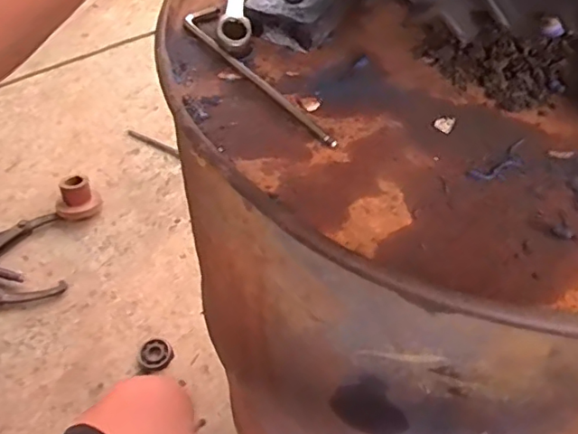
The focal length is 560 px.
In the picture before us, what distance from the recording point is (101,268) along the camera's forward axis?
1428 mm

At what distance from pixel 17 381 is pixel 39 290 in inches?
9.14

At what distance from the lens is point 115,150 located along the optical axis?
1.724 metres

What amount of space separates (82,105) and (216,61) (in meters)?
1.605

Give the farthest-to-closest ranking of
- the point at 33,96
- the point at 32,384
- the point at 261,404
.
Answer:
the point at 33,96 > the point at 32,384 > the point at 261,404

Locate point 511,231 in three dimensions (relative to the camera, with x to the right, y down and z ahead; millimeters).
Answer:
(122, 8, 311)

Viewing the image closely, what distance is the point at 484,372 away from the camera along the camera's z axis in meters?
0.310

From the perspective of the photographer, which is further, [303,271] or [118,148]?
[118,148]

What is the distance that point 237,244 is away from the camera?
1.241 feet

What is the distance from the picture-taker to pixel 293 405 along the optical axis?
1.640ft

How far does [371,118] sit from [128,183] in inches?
53.25

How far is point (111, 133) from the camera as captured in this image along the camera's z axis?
5.832 ft

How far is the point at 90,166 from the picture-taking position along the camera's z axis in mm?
1694

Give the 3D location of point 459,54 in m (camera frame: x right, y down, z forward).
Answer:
(0.126, -0.120, 0.420)

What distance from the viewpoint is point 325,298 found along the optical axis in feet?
1.080

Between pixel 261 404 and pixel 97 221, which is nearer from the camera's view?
pixel 261 404

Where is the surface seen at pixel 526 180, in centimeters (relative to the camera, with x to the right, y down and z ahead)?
(14.0, -2.2, 33.8)

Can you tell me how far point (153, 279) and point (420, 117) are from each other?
112.1 cm

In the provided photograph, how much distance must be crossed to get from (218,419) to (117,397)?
0.451m

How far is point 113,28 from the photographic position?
2.286m

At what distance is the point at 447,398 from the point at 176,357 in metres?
0.995

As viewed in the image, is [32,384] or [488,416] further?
[32,384]

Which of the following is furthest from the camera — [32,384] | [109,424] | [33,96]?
[33,96]
